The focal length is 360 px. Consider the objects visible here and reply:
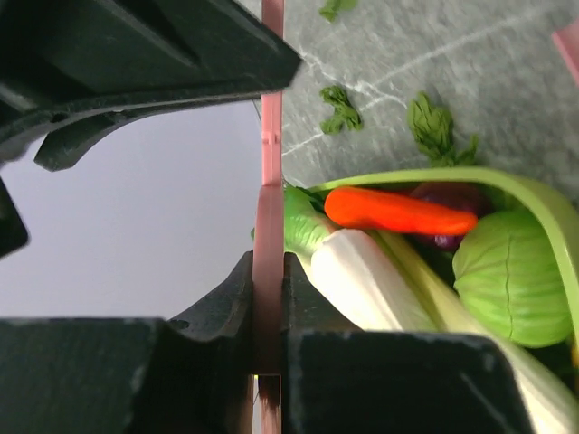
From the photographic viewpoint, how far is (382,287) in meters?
0.289

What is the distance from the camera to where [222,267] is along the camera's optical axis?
2.027 feet

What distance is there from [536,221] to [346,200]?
0.163 m

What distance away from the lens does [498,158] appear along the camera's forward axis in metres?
0.314

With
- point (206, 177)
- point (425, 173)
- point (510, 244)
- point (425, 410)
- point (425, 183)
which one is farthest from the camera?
point (206, 177)

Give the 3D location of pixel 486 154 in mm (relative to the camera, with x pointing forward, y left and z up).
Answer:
(322, -182, 60)

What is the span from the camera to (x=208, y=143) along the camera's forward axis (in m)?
0.682

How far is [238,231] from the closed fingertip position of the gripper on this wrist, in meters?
0.507

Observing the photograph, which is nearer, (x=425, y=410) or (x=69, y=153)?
(x=425, y=410)

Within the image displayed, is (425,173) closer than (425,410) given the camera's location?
No

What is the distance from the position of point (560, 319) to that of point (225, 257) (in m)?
0.491

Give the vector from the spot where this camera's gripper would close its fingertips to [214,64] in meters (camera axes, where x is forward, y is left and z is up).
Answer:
(-0.031, 0.019, 0.070)

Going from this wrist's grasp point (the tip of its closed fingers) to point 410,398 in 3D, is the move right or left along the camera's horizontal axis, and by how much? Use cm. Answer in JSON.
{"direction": "right", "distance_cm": 1.6}

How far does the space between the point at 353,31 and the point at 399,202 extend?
0.251 metres

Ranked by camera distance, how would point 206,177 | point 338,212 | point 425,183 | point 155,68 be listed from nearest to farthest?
point 155,68 < point 425,183 < point 338,212 < point 206,177

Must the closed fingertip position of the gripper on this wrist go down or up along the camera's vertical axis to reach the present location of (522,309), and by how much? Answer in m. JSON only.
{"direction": "down", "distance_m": 0.043}

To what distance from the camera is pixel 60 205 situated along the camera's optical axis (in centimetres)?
55.2

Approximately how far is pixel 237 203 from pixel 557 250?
0.522 metres

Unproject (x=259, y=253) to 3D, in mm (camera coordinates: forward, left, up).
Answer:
(115, 9, -11)

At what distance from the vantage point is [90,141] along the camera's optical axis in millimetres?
165

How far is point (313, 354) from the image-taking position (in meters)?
0.032

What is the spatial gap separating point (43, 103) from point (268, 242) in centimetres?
8.1

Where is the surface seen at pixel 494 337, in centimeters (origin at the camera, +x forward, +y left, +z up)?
(27.3, -16.0, -9.2)

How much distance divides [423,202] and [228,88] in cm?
21.4

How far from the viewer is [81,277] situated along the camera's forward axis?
0.533m

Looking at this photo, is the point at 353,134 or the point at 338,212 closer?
the point at 338,212

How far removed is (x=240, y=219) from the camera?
0.659 meters
